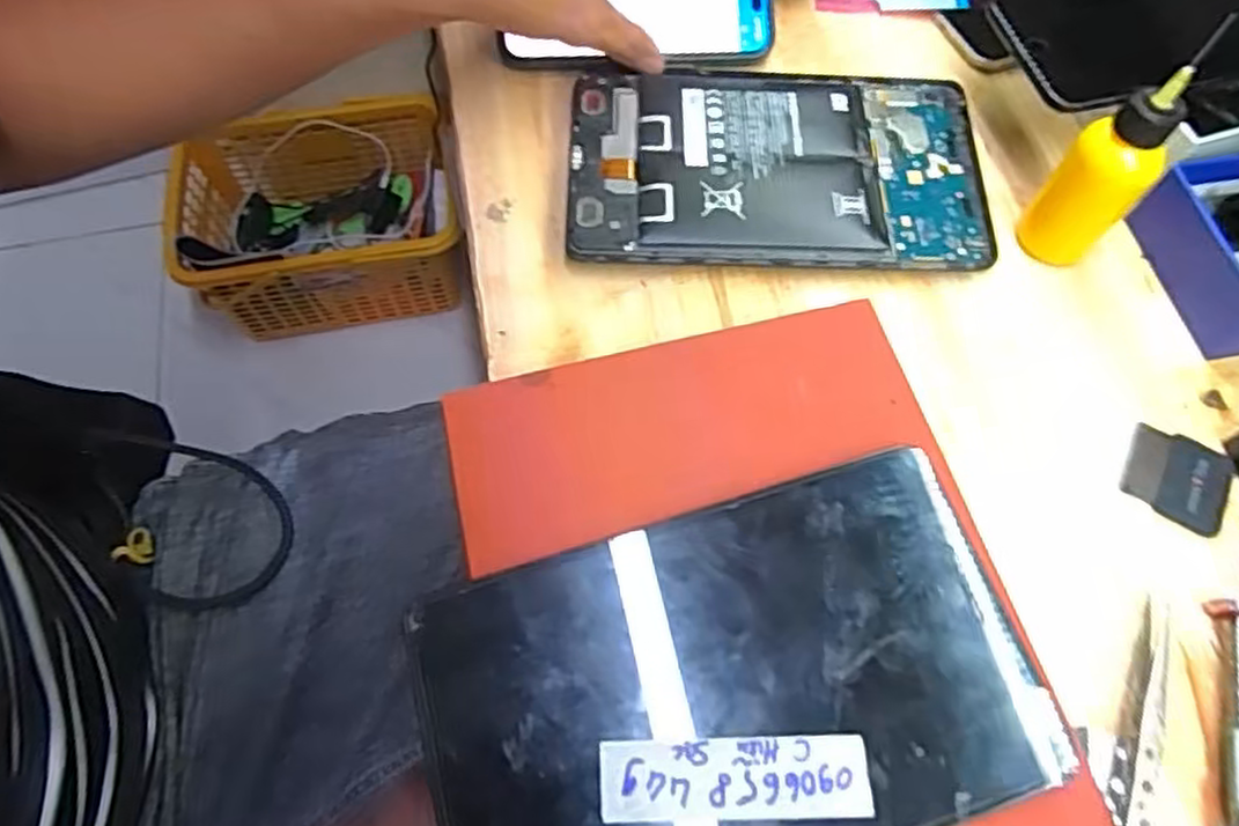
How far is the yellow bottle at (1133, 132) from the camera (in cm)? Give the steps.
Endpoints: (1238, 14), (1020, 248)
Physical size ≈ 13.8 cm
Size in pixels = √((1238 − 1020)² + (248 − 14)²) = 320 px
Focal length ≈ 830 px
Distance from the camera = focal length × physical size / size in pixels = 830 × 13.8 / 320 = 35.8 cm
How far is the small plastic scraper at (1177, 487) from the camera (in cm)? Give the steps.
Endpoints: (1126, 457), (1227, 502)
Physical size ≈ 4.7 cm
Size in pixels = √((1227 − 1126)² + (502 − 457)²) = 111 px
Distance from the camera = focal length × physical size / size in pixels = 830 × 4.7 / 111 = 35.1 cm
